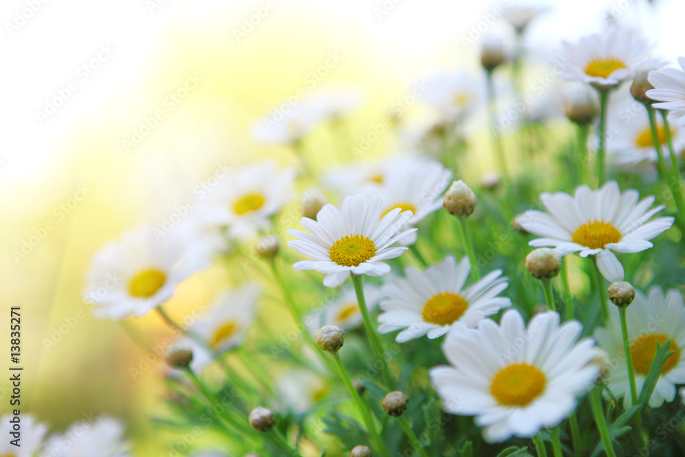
From the lens, the yellow flower center at (596, 234) is about 0.18m away.
The width of the daisy flower at (515, 374) is 0.04m.
Weighing the thin green stalk at (494, 133) against the daisy flower at (515, 374) for camera distance, the nearer is the daisy flower.
In camera coordinates, the green leaf at (655, 372) has a depth of 0.16m.
From where the picture was taken, the yellow pollen disc at (518, 384) is about 0.15m away.
